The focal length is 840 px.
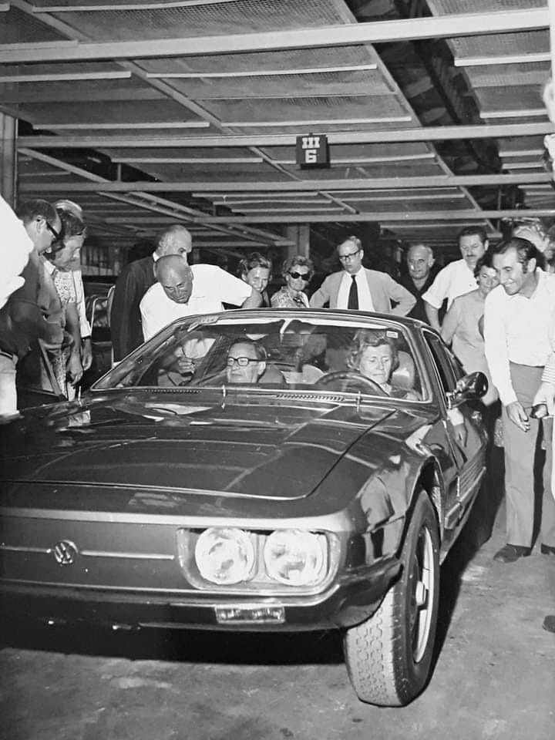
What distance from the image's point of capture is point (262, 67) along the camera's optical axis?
631cm

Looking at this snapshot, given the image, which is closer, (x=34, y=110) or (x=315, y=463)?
(x=315, y=463)

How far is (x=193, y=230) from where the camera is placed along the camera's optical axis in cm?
1484

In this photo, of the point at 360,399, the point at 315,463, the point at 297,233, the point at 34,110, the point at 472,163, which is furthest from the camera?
the point at 297,233

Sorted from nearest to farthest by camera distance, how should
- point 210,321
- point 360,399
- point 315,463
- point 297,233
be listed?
point 315,463, point 360,399, point 210,321, point 297,233

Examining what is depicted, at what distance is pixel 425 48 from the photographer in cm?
707

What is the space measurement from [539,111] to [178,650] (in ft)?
18.2

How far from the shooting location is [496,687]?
3189 mm

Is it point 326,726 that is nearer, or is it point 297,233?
point 326,726

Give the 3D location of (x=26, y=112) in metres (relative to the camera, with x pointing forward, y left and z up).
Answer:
(7.73, 2.30, 2.36)

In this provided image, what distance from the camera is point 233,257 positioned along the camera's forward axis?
61.2ft

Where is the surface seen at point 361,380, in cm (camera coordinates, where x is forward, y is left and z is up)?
(397, -39, -5)

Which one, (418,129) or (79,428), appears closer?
(79,428)

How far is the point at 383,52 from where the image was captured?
6230 millimetres

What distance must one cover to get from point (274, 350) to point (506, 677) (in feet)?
5.96

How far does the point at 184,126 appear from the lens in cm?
791

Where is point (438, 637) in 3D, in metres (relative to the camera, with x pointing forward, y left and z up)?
(3.70, -0.71, -1.17)

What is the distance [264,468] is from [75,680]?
117 cm

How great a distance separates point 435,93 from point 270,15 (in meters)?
2.56

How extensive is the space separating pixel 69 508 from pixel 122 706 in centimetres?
83

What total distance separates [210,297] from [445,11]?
238cm

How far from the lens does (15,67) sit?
261 inches

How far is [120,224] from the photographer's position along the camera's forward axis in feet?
46.2
